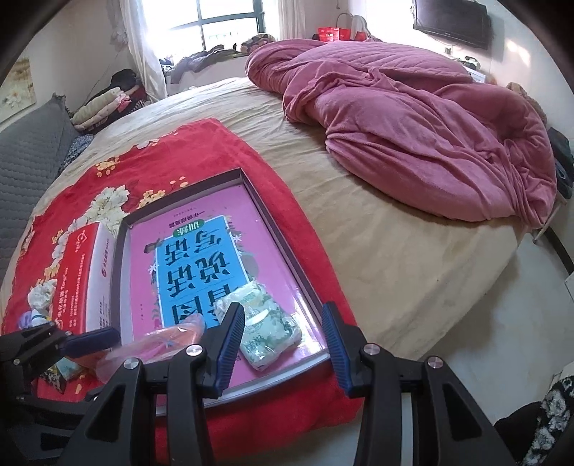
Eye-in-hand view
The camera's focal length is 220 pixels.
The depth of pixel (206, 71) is 190 cm.
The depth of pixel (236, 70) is 205 cm.
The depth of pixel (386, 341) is 20 cm.
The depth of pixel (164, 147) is 50 cm.
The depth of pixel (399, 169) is 28 cm.
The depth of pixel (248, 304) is 20 cm.
